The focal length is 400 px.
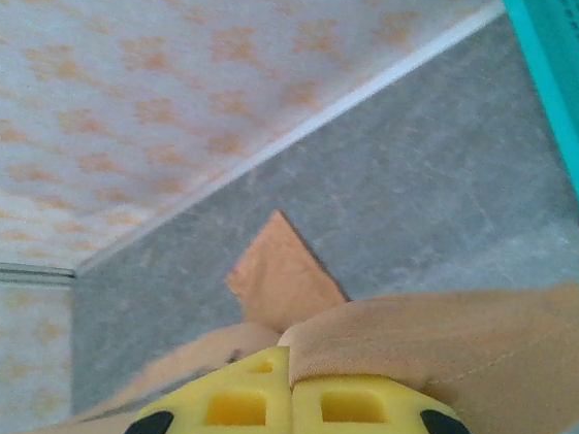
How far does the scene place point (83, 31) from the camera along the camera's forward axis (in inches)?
15.39

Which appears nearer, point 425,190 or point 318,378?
point 318,378

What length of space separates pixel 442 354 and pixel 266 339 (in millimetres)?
459

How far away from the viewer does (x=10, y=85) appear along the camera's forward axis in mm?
432

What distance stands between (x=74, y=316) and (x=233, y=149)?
535mm

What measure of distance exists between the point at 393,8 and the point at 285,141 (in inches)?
8.89

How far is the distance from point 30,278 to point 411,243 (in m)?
0.813

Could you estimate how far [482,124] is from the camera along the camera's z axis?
41.9 cm

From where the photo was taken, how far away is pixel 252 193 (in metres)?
0.604

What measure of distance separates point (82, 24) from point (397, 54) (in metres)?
0.350

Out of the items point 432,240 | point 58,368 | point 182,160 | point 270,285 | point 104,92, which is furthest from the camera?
point 58,368

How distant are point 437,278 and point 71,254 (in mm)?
750

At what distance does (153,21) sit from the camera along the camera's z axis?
39.7 centimetres

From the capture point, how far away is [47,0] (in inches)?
14.06

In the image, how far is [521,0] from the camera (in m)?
0.311

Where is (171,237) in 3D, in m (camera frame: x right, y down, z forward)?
(-0.204, 0.036, 0.702)

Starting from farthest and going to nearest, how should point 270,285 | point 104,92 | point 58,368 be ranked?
point 58,368 → point 270,285 → point 104,92

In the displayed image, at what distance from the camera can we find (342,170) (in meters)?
0.516

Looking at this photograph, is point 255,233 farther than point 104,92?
Yes

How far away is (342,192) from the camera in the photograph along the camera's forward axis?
1.671 feet

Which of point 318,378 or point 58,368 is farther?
point 58,368

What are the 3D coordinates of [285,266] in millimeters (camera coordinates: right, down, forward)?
(-5, 66, 539)

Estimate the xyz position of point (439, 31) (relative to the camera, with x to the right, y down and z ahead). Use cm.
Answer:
(17.6, -21.9, 46.8)
